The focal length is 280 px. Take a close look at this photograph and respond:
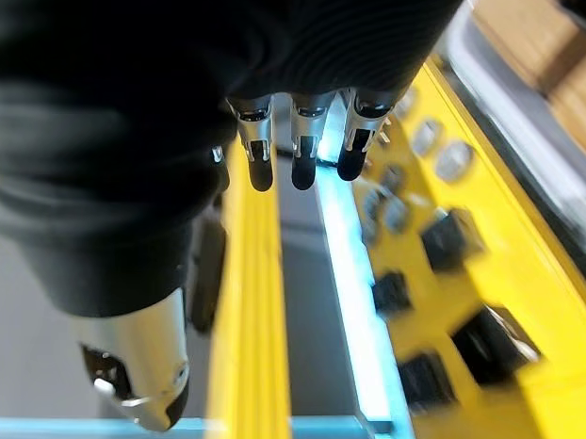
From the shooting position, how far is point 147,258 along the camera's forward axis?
2.43 inches

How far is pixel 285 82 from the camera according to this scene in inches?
2.76

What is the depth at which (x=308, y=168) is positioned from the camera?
15.3 centimetres

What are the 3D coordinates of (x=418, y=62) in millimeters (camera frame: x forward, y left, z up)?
(76, -32, 40)

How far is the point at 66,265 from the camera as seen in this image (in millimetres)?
56

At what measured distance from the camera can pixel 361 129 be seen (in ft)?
0.428

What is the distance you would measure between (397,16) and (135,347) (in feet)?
0.337

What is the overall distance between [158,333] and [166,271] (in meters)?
0.023

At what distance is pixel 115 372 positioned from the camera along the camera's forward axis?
0.078m

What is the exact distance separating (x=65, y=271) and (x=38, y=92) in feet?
0.116

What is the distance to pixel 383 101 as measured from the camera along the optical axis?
0.100 metres

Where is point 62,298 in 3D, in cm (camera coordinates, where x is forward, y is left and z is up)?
(6.2, 5.2, -1.8)

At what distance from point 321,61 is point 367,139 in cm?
7.7

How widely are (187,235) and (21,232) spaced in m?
0.030

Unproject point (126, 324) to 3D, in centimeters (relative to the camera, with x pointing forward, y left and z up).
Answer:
(7.0, 4.2, -2.7)

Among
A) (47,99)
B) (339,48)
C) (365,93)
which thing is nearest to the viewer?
(47,99)

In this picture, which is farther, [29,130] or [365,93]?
[365,93]

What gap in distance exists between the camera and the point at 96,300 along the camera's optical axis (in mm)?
63

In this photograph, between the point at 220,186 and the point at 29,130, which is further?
the point at 220,186

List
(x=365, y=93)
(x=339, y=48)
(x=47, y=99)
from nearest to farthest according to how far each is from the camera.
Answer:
(x=47, y=99), (x=339, y=48), (x=365, y=93)

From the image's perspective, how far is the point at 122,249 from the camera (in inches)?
2.26

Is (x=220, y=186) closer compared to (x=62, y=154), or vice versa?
(x=62, y=154)
